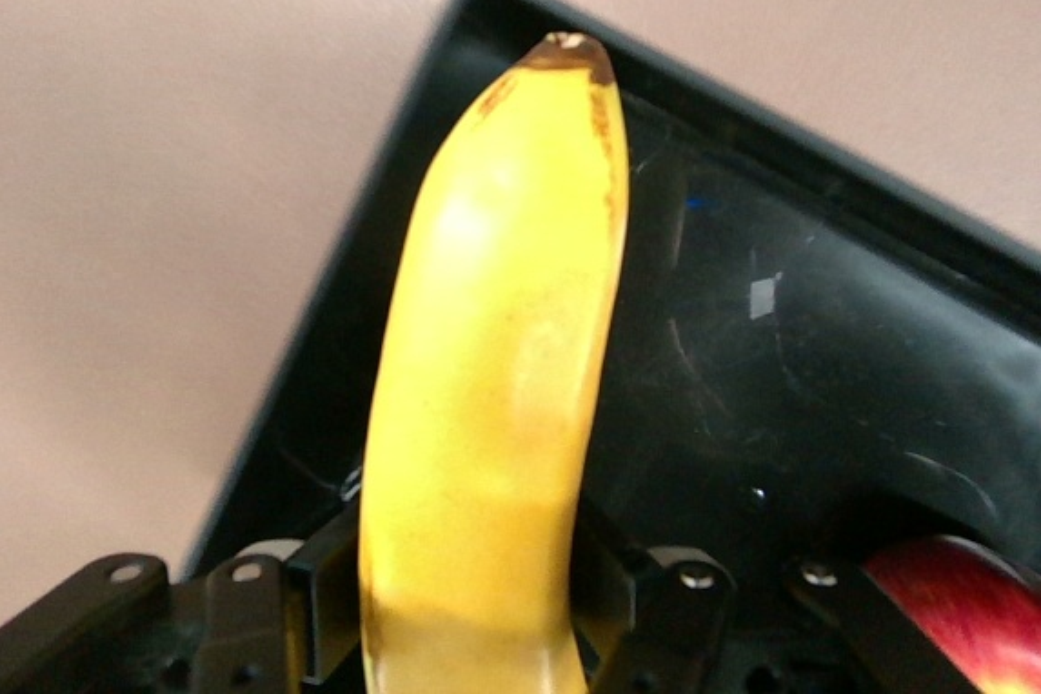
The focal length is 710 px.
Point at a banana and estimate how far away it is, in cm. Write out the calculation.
Pixel: (493, 424)
Endpoints: (383, 356), (600, 375)
Size in pixels = √((600 - 383)² + (375 - 356)²) = 218 px
Physical size ≈ 3.3 cm
Depth = focal length · physical size / size in pixels = 710 · 3.3 / 218 = 10.7 cm
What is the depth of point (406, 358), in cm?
10.5
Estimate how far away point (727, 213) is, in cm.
26.5
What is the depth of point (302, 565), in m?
0.116
